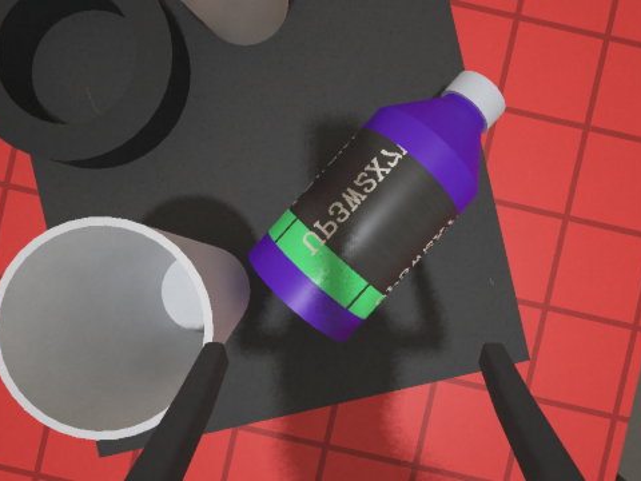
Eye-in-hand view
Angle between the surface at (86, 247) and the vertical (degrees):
7°
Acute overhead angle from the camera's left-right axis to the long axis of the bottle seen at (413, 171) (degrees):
48°
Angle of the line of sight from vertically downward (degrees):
4°
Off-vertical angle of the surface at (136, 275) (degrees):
7°
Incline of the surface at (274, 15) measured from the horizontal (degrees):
81°
